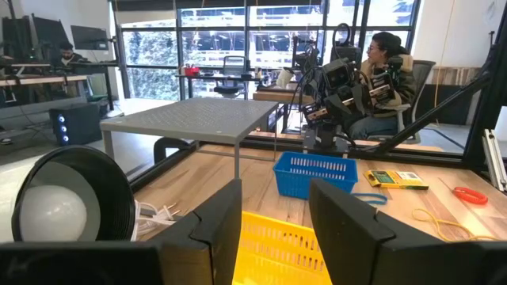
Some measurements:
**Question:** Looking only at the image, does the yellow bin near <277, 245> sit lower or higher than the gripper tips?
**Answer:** lower

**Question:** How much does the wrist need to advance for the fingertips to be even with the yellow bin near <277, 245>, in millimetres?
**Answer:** ~168 mm

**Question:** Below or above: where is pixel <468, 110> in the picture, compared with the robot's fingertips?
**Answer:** above

